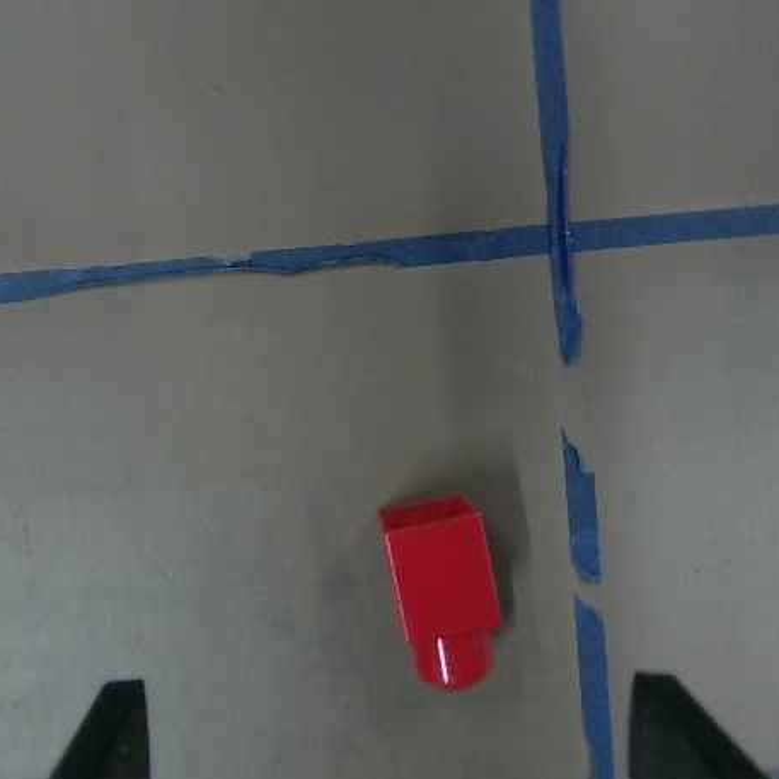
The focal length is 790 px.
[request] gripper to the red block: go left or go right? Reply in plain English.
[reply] For the red block, it's right.
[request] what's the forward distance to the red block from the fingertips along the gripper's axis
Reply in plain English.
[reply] 0.085 m or so.
